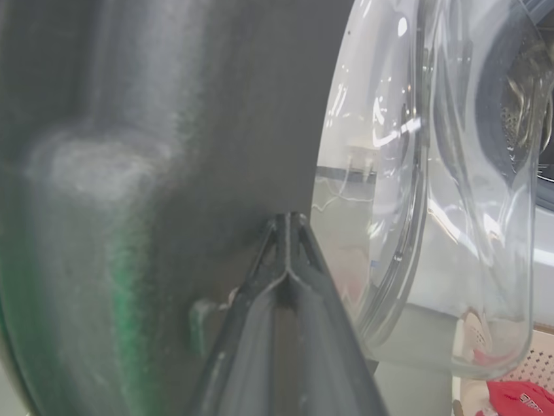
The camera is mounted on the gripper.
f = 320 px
The distance separating the surface at (547,328) and the surface at (418,386) is roughly 0.236 metres.
The distance from the camera to the surface at (547,328) comes out to 0.467 metres.
By my estimate, the surface at (475,398) is 0.497 metres from the camera.
Seen from the camera, the surface at (549,225) lies at a depth of 0.452 metres.
distance from the surface at (475,398) to the surface at (494,404) is roughly 0.031 metres
Measured from the camera, the surface at (418,386) is 0.567 metres away.
